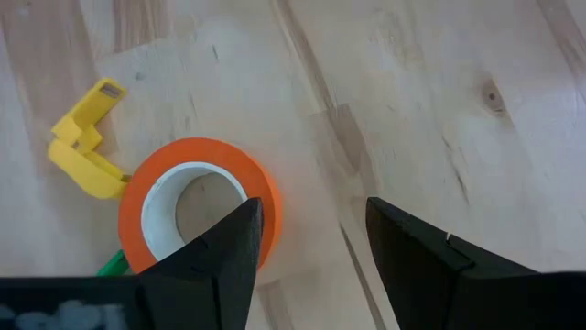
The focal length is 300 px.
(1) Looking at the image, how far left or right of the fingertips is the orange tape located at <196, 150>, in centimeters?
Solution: Left 4.8 centimeters.
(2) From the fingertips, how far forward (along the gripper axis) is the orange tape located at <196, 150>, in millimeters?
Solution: Around 15 millimeters.
